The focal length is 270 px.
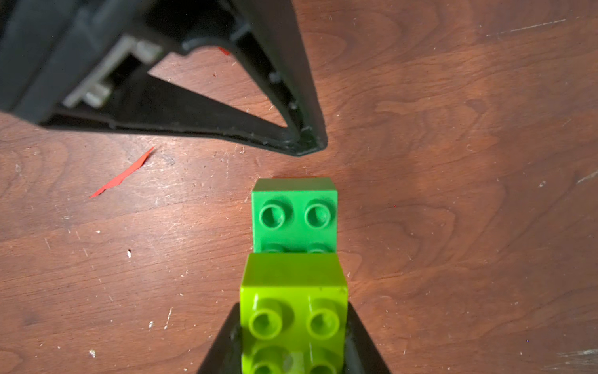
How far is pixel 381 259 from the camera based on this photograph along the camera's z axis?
0.213 metres

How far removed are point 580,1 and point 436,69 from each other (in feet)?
0.323

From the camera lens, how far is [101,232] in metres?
0.203

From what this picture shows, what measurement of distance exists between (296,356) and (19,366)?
0.964 feet

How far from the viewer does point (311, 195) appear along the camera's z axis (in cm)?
9.8

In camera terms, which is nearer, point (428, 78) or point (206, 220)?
point (428, 78)

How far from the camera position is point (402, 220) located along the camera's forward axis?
20.5 cm

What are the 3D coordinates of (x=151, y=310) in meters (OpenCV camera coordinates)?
(-0.120, 0.092, 0.220)

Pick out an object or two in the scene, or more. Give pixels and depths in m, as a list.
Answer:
- lime brick (292, 275): 0.086 m

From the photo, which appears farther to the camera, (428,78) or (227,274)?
(227,274)

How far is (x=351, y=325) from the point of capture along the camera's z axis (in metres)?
0.083

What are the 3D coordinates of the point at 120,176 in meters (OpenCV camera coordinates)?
(-0.131, -0.008, 0.192)

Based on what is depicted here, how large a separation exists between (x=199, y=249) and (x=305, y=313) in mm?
148

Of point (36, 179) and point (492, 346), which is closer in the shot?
point (36, 179)

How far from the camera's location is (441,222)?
0.677ft

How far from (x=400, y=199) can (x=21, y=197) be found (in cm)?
28.3

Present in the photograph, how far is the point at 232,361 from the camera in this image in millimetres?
75

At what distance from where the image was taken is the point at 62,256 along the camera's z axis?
207 millimetres
